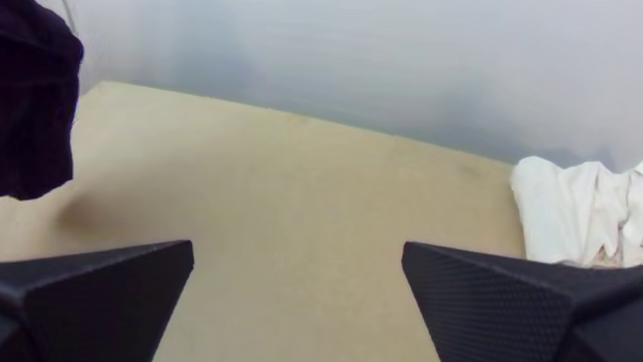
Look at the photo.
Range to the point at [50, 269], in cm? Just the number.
4.8

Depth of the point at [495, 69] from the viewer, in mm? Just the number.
499

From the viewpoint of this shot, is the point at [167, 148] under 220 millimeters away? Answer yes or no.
No

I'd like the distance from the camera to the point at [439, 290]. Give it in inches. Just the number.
3.4

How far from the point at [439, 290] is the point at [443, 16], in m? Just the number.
0.518

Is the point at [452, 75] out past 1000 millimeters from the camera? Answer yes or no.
No

